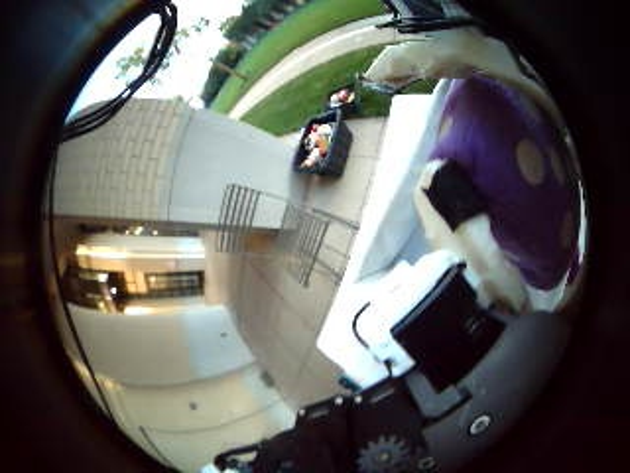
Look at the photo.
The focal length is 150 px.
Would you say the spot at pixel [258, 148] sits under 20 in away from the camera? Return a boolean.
False
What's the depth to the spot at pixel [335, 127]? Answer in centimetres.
It's 96.1 cm away.
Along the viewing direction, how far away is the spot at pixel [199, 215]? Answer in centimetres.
Depth: 89.1 cm.
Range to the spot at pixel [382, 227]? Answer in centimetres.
The camera is 15.0 cm from the spot at pixel [382, 227].
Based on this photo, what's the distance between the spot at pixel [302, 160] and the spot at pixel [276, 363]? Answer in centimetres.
Just about 283.2 cm.
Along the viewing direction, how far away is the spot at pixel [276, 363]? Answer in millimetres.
That's 1849 mm.
